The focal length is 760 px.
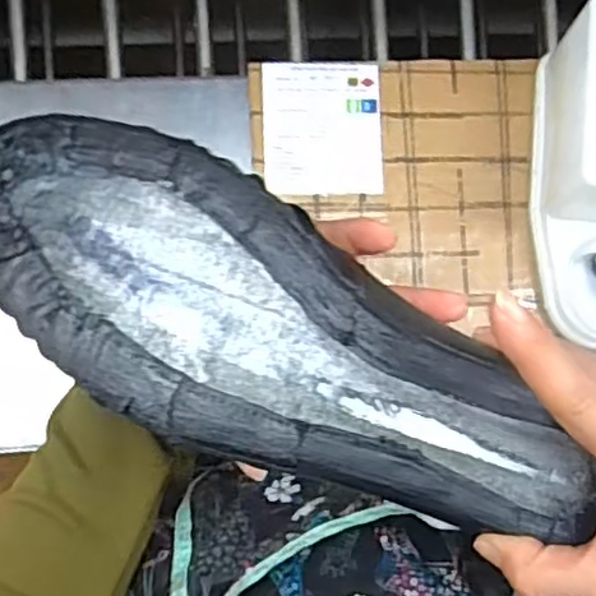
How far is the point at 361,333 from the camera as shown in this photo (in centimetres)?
27.8

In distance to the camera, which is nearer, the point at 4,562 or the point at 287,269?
the point at 287,269

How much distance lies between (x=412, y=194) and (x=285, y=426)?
0.935 ft

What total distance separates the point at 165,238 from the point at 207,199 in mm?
20

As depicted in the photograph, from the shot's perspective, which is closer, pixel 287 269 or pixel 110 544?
pixel 287 269

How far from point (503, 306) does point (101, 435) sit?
21.7cm

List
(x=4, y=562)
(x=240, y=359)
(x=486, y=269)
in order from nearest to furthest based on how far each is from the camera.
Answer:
(x=240, y=359) → (x=4, y=562) → (x=486, y=269)

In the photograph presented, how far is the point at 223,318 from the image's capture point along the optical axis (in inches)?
10.90

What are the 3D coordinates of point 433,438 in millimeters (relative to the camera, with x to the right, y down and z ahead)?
(51, 52, 276)

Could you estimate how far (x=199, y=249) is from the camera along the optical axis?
0.282 m

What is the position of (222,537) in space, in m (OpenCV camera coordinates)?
(-0.038, 0.122, 0.380)

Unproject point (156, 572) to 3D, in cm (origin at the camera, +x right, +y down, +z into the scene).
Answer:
(-7.0, 13.7, 37.7)

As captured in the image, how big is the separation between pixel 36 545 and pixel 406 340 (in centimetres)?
18.7

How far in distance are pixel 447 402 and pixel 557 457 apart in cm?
4.9

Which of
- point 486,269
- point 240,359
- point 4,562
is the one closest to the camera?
point 240,359

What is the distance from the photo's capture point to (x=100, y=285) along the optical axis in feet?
0.923

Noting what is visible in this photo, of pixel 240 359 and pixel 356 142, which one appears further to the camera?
pixel 356 142

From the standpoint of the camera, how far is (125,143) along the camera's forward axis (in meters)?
0.292

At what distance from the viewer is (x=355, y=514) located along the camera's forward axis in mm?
336

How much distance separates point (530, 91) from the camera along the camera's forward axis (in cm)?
52.5

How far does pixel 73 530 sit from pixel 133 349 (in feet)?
0.379

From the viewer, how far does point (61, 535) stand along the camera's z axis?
34.1cm

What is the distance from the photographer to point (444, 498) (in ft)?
0.903
